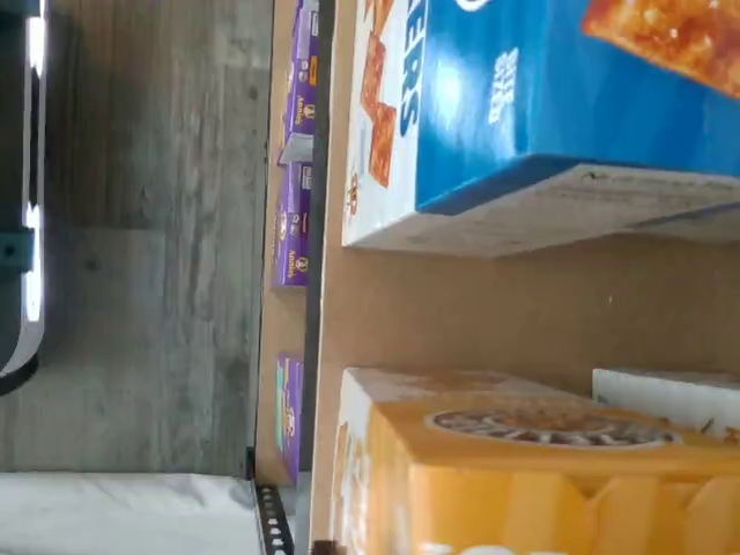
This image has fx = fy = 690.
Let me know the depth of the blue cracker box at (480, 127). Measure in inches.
5.8 in.

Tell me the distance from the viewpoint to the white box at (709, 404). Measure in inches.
10.2 in.

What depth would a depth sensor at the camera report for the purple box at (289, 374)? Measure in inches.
32.7 in.

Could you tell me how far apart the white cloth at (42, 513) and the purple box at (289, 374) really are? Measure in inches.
15.8 in.

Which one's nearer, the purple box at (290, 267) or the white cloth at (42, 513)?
The purple box.

